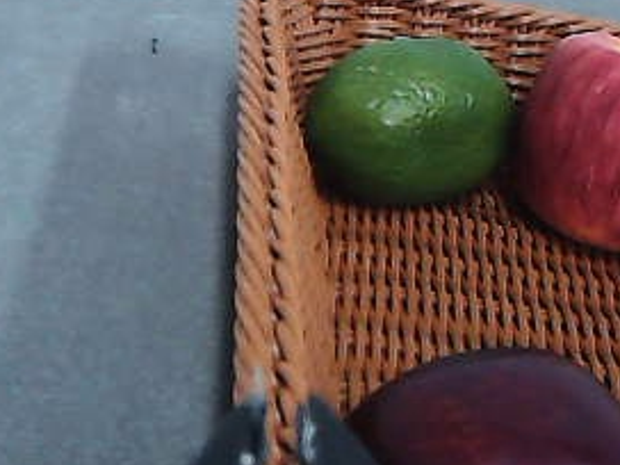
distance camera the green fruit @ (411, 117)
Measure in m. No need to be exact. Answer in JSON.
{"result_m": 0.33}
Can you tell how far the point at (194, 147) is from the camera, in m? No need to be exact. Answer in JSON.
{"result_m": 0.40}
Of the point at (181, 427) and the point at (349, 96), which is a longer way from the camera? Answer in JSON.
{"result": "point at (349, 96)"}
How much is the distance from the point at (194, 147) to the green fruit @ (411, 117), in m? No need to be exact. Answer in JSON.
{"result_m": 0.10}
What's the depth to the point at (557, 254), in m? No need to be exact. Answer in JSON.
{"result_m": 0.37}
Say the depth of the point at (292, 42). Measure in m. No need to be exact. Answer in JSON.
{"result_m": 0.38}
What distance separates the point at (119, 263) from the camera, in m? No need to be exact. Answer in JSON.
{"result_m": 0.33}
